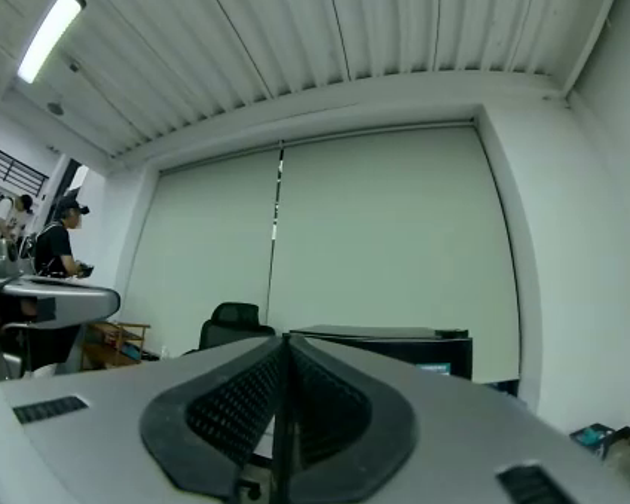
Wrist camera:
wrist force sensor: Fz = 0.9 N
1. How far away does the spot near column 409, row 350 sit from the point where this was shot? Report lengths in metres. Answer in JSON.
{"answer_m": 0.41}
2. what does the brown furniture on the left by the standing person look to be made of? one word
Wood
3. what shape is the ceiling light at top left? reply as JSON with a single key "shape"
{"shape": "long strip"}
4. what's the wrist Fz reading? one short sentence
The wrist Fz reading is 0.9 N.
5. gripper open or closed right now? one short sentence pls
The gripper looks closed.
